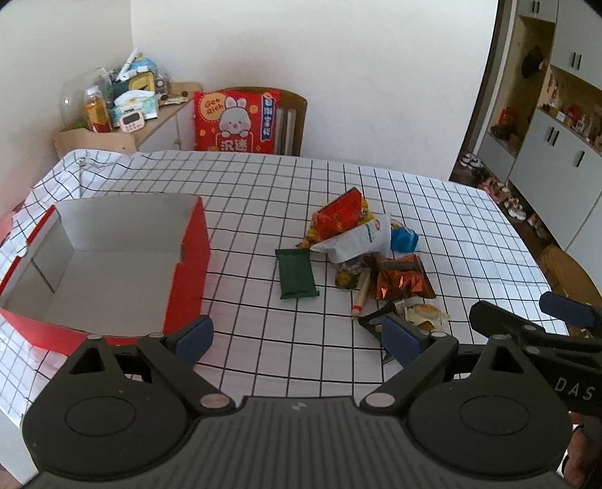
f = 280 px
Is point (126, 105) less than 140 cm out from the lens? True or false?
True.
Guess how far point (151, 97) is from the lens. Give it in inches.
Approx. 29.1 in.
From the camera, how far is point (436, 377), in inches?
Approx. 2.8 in.
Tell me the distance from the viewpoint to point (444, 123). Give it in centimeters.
Approx. 112.5 cm.
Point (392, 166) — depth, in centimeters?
Approx. 131.9 cm.
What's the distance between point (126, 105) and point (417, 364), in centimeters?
Approx. 100.9 cm.
